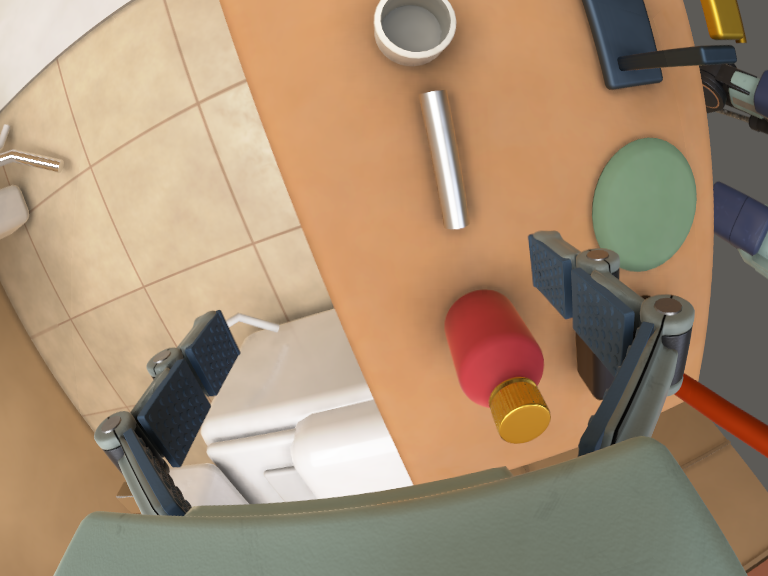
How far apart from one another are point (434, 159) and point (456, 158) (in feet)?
0.05

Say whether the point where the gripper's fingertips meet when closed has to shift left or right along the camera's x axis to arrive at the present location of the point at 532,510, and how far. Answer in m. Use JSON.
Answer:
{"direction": "right", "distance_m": 0.021}

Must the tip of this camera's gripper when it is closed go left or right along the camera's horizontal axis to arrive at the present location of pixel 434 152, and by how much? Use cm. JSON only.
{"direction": "right", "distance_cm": 3.9}

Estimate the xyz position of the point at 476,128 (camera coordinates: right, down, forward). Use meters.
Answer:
(0.068, -0.118, 0.274)

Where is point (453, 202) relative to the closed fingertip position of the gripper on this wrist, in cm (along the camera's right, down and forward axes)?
(5.4, -6.5, 10.7)

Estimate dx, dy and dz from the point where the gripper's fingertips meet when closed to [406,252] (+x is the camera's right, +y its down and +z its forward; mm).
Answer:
(22, -32, 143)

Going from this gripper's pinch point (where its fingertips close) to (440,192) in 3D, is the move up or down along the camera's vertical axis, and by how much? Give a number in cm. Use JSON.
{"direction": "up", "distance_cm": 7.3}

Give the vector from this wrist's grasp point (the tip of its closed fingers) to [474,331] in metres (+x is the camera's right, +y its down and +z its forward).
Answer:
(0.068, 0.027, 0.104)

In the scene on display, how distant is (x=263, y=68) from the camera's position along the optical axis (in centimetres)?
25.2

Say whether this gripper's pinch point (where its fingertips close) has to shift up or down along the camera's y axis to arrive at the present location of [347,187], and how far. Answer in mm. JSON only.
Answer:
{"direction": "up", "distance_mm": 79}

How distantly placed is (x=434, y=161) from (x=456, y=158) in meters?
0.02

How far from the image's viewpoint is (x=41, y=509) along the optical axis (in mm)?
1023

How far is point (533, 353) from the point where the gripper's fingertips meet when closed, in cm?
14.0

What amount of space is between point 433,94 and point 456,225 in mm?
95

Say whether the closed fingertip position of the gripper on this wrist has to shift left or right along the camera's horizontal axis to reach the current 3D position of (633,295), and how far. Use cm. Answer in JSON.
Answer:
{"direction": "right", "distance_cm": 7.7}

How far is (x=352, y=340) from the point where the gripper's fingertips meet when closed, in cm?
18.7

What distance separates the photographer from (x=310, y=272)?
1178 mm

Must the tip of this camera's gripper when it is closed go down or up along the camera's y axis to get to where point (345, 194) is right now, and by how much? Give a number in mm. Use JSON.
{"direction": "up", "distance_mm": 74}

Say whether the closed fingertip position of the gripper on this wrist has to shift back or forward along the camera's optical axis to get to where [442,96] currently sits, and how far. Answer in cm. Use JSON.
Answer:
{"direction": "forward", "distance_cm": 7.7}

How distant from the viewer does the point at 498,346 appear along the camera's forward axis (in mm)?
253
